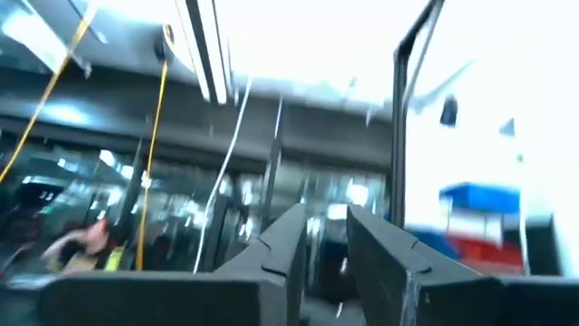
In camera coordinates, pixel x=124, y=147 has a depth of 3.27 m.
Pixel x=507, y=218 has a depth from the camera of 2.50 m.
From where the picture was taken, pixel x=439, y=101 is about 2.69 m away.
